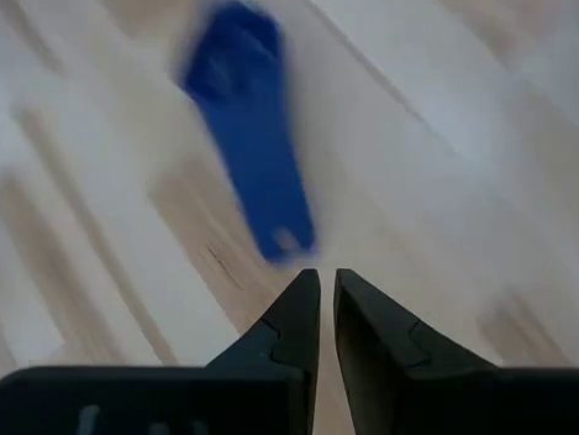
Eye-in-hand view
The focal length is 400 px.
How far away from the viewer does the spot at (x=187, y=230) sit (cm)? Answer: around 21.2 cm
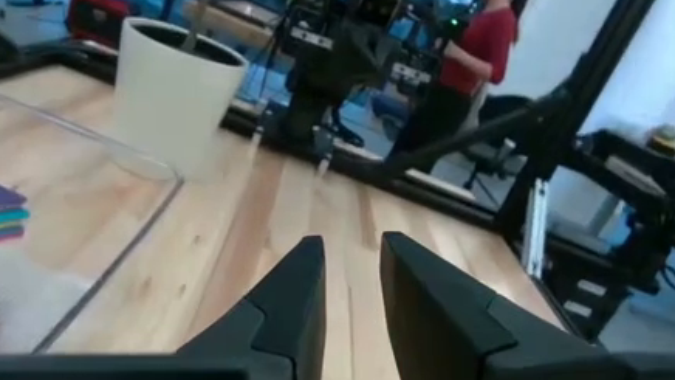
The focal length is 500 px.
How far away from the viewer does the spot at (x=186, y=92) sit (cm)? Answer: around 46.4 cm
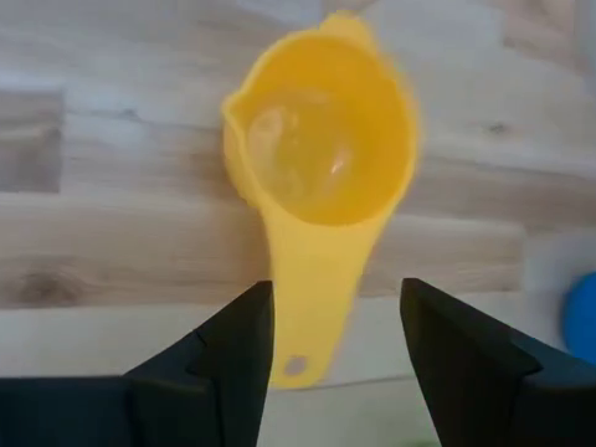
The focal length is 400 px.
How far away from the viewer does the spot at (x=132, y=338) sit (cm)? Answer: around 16.4 cm
